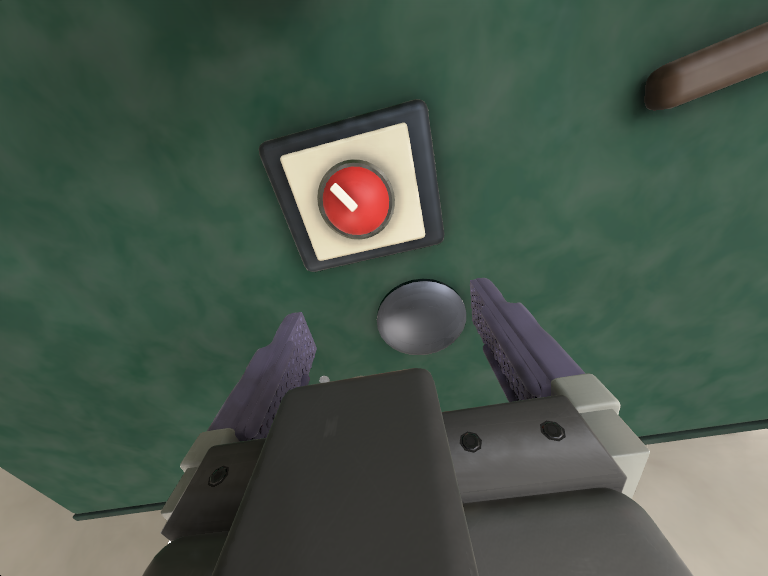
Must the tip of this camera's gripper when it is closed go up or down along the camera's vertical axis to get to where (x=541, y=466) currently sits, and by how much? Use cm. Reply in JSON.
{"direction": "down", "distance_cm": 1.9}

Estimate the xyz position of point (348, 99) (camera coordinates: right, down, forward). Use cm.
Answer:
(-2.7, -14.1, 20.3)

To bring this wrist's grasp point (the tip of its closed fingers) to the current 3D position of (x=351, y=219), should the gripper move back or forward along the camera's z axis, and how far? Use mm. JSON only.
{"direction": "forward", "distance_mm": 36}

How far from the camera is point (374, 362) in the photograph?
1.069ft

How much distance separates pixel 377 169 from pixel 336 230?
5.4 cm

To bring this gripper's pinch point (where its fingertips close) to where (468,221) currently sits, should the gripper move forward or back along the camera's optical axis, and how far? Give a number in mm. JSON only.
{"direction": "forward", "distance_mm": 89}

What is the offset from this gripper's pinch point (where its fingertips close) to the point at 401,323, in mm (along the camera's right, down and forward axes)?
(16, 21, 127)

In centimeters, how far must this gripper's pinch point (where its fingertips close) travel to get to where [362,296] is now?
12.8

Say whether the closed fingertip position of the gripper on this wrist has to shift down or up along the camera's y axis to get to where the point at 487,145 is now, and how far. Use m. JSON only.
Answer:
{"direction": "up", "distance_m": 0.131}

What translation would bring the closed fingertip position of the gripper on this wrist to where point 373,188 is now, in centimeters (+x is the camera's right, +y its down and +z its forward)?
(-1.0, -8.6, 3.1)

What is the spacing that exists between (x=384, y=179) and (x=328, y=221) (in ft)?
0.17

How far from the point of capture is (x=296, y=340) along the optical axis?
0.14 metres

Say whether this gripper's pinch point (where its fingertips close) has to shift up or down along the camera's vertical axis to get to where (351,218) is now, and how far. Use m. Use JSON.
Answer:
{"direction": "up", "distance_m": 0.066}

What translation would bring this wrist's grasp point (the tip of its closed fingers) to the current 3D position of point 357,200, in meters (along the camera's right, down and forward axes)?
(-0.021, -0.077, 0.029)

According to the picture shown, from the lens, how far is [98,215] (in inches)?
9.53

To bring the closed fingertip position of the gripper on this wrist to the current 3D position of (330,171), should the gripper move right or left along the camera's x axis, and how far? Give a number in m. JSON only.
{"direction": "left", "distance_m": 0.040}

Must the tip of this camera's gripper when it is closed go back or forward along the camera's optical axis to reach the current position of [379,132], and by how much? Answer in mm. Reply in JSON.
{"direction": "forward", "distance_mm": 31}

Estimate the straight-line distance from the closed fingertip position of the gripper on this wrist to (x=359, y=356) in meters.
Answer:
0.18

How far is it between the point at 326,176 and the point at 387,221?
0.05 meters

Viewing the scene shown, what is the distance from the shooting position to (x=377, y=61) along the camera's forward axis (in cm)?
19.2
